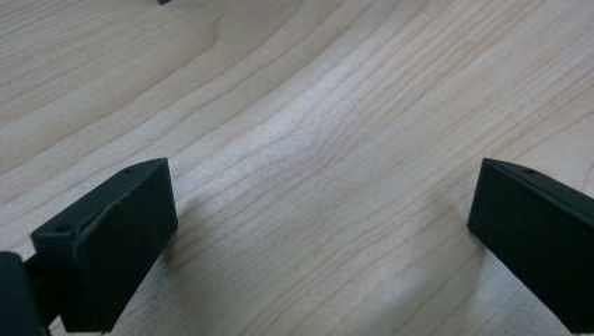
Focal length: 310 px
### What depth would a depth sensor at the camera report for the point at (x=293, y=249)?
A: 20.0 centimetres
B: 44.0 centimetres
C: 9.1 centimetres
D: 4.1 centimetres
C

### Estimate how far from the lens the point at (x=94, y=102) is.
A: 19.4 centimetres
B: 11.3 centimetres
B

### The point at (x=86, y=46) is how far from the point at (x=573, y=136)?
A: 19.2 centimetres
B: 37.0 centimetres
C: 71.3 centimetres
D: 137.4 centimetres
A

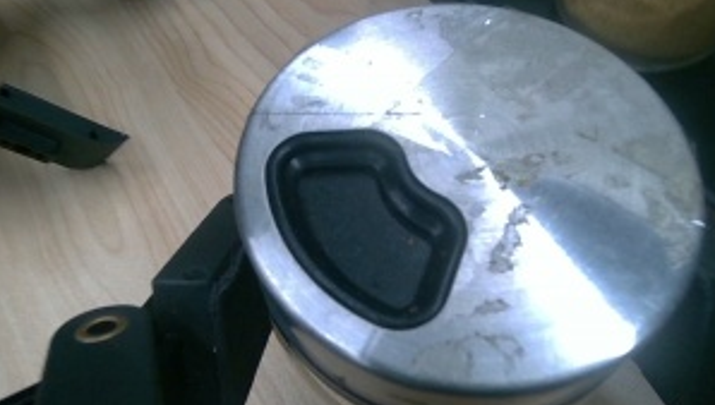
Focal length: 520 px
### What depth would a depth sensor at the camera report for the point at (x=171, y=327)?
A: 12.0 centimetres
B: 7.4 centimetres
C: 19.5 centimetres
B

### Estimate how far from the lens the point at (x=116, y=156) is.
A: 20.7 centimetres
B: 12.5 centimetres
A

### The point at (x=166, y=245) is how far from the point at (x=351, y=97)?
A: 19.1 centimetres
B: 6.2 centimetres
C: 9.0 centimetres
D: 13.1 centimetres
D

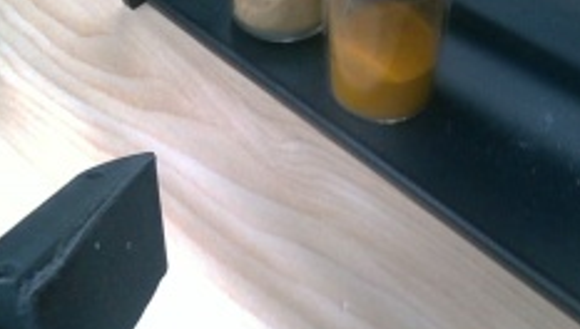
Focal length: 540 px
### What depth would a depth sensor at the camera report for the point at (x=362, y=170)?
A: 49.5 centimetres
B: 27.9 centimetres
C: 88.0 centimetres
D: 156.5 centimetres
B

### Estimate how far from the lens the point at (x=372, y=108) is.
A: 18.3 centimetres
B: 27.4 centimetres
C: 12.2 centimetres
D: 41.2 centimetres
B

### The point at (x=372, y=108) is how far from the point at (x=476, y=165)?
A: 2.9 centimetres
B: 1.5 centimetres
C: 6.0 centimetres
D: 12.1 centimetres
C

